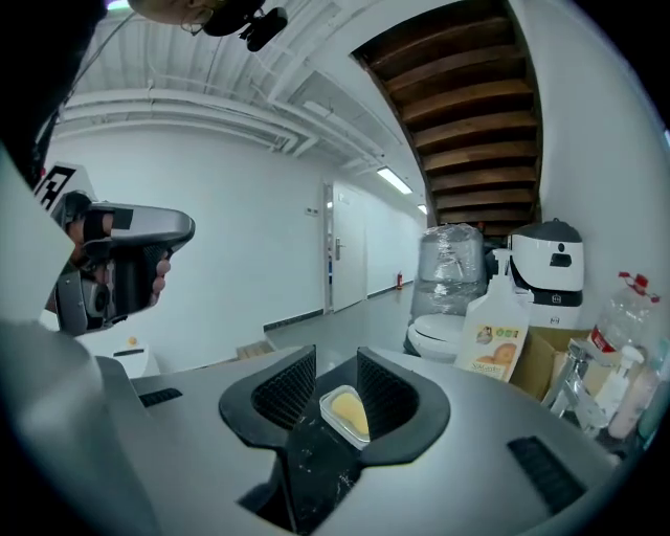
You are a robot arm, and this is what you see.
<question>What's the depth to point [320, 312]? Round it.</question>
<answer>Approx. 8 ft</answer>
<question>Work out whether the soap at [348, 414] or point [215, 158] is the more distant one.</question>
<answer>Point [215, 158]</answer>
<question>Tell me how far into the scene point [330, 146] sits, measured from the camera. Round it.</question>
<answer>Approx. 7 ft</answer>
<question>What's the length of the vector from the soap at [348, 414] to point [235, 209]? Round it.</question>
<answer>Approx. 6 ft</answer>
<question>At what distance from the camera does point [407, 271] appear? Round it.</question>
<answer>Approx. 15 ft</answer>
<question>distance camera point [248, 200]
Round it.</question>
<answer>Approx. 5 ft</answer>
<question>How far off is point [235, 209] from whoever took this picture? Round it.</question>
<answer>Approx. 5 ft</answer>
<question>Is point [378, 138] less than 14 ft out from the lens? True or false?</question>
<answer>True</answer>
